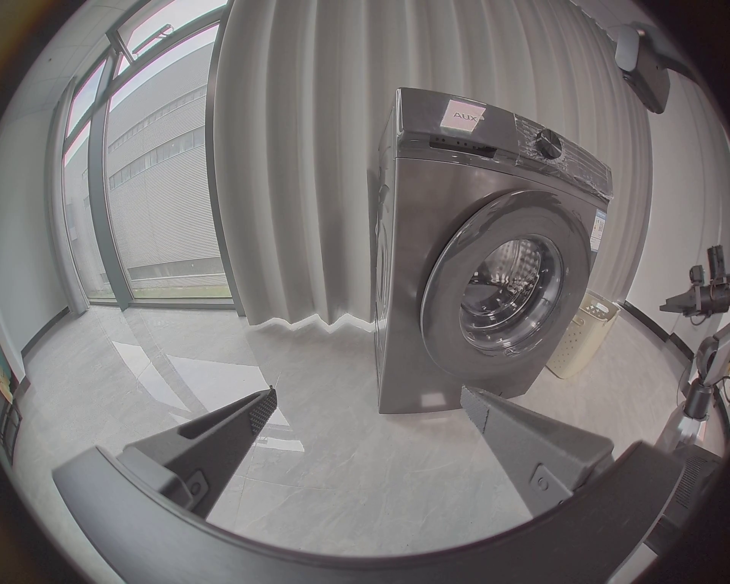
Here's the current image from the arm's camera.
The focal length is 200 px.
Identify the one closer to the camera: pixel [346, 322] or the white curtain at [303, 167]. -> It's the white curtain at [303, 167].
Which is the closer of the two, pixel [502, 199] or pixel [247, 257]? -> Pixel [502, 199] is nearer the lens.
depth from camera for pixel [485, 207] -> Looks like 301 mm.
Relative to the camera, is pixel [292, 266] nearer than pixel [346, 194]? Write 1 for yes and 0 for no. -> 0
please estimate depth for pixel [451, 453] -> The camera is 466 mm from pixel [451, 453].
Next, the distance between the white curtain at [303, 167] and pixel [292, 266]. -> Somewhere around 446 mm.
